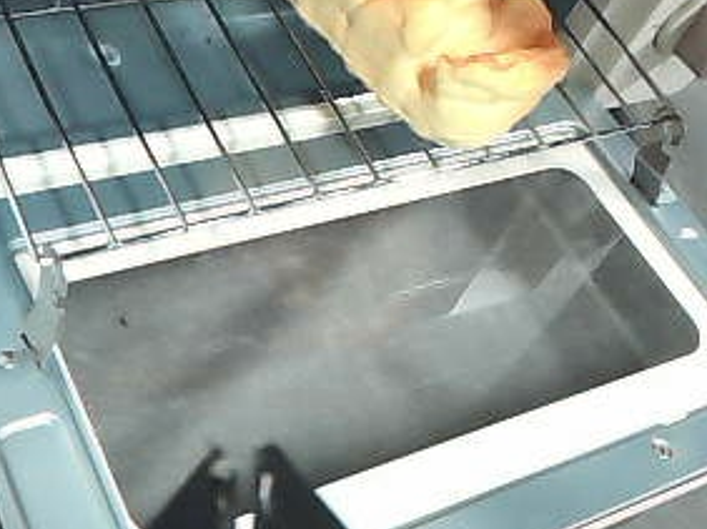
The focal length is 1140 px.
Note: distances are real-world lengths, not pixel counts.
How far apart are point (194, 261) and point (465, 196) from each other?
129 mm

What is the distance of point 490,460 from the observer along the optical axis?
36.3 cm

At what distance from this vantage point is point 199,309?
16.05 inches

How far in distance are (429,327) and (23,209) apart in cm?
16.2

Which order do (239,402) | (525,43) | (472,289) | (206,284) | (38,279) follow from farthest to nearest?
(472,289) > (206,284) > (239,402) > (525,43) > (38,279)

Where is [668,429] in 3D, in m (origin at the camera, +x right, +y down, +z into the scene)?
(0.103, 0.054, 0.393)

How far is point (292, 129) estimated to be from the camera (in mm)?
414

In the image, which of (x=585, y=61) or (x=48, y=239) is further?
(x=585, y=61)

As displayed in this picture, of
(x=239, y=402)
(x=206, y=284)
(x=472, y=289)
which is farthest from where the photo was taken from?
(x=472, y=289)

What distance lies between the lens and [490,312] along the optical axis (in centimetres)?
45.3

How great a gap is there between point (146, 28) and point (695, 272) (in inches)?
9.38

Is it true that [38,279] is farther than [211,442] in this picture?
No

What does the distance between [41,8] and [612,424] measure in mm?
270

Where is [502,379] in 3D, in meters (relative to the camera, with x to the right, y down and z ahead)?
(0.055, 0.043, 0.434)

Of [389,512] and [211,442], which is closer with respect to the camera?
[389,512]

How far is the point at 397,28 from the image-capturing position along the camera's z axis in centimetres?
36.1

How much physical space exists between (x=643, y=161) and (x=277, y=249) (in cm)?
15.2

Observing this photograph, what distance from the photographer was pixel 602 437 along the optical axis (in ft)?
1.254

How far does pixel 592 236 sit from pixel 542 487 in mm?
164

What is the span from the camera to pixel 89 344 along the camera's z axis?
384 millimetres

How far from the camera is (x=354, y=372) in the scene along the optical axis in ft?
1.357

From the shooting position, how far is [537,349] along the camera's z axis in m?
0.449

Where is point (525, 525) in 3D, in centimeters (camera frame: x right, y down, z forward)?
(5.1, 7.8, 35.3)
